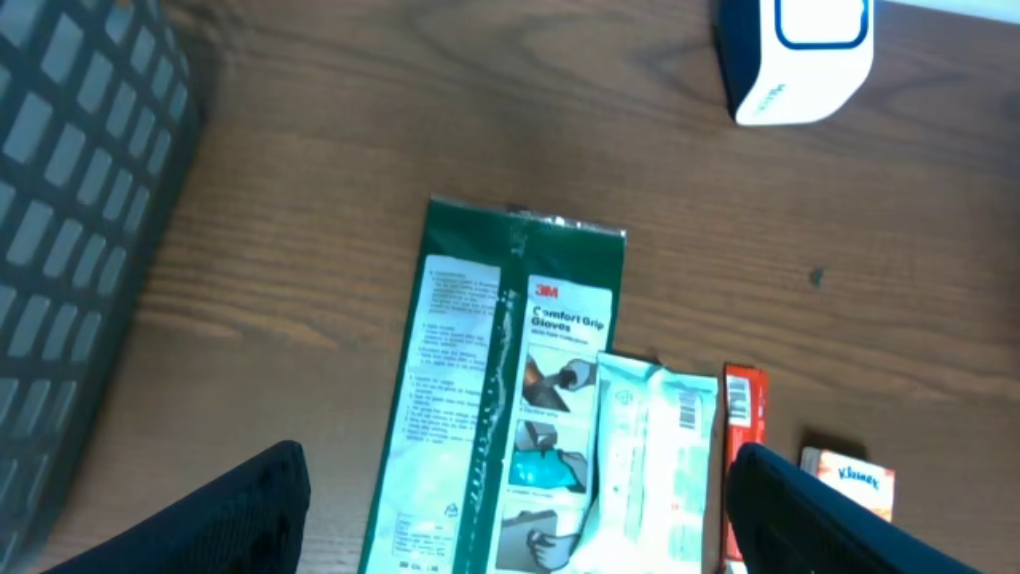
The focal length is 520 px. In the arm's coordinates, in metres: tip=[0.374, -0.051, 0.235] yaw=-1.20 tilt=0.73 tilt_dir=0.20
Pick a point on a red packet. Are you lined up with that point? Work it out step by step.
Red packet: at (745, 380)
Going straight down, the gripper lands at: (455, 438)
Gap right in the picture ≈ 0.198 m
Gap up in the picture ≈ 0.039 m
Picture right, in the arm's axes = (cos(yaw), sin(yaw)) = (cos(-1.20), sin(-1.20)) = (0.362, -0.932)
Picture up, in the arm's axes = (-sin(yaw), cos(yaw)) = (0.932, 0.362)
Move = gap right × picture right + gap up × picture up = 0.198 × (0.362, -0.932) + 0.039 × (0.932, 0.362) = (0.108, -0.170) m
New position = tip + move = (0.374, -0.051) + (0.108, -0.170) = (0.482, -0.221) m
Distance to move = √(0.108² + (-0.170)²) = 0.201 m
Lined up (within 0.02 m)? 0.201 ≥ 0.02, so no
